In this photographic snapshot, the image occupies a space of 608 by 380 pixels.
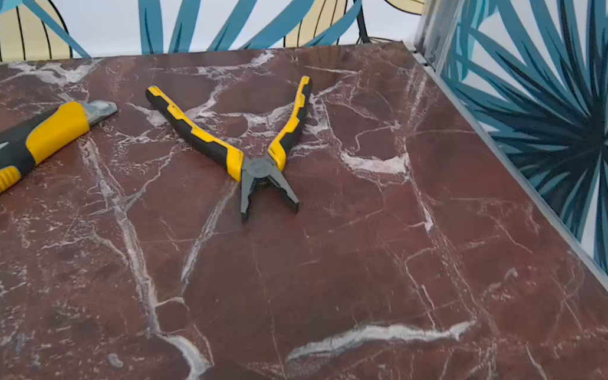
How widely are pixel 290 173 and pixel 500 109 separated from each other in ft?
0.94

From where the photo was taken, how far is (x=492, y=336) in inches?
10.14

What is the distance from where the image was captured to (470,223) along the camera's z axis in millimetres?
322

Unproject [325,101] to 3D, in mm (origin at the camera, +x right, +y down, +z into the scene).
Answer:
(25, -85, 410)

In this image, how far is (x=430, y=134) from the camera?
0.39 meters

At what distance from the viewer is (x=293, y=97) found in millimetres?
411

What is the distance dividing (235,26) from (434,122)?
250mm

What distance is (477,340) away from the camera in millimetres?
256

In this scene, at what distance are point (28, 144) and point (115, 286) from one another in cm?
12.6

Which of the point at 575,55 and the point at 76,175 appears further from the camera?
the point at 575,55

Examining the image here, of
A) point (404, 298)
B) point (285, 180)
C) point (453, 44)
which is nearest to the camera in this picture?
point (404, 298)

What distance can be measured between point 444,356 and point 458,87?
0.39 metres

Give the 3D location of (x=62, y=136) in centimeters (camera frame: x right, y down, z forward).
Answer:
(-18.1, -3.8, 33.2)

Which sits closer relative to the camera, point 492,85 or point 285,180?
point 285,180

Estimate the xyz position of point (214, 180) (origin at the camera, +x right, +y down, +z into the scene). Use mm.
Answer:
(-68, -7, 330)

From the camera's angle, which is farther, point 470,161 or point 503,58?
point 503,58

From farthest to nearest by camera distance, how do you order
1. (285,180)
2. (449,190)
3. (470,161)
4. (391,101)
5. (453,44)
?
(453,44)
(391,101)
(470,161)
(449,190)
(285,180)

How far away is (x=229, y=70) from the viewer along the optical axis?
1.411 ft

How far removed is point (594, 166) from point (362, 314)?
0.898ft

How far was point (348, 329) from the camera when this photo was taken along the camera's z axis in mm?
256

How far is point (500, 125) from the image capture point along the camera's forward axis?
0.47 meters

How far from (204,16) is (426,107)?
261 mm

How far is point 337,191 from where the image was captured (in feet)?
1.09
